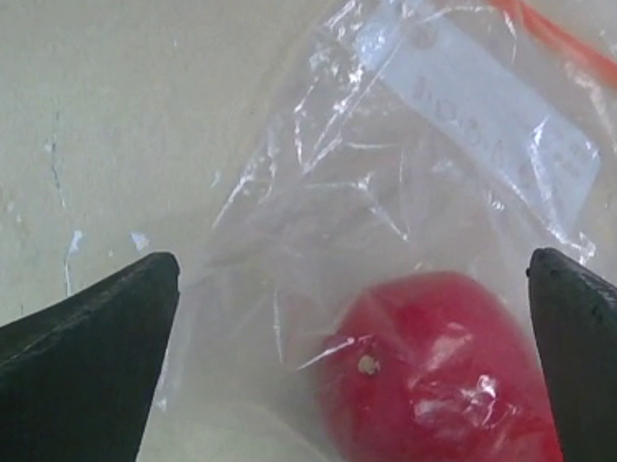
Input: Is a leftward sweep from the image centre the one that risks meeting the bag at (501, 101)?
Output: no
Input: For the quickest grab of the bag at (501, 101), should the gripper parked at the right or left edge of the picture be used?
Output: right
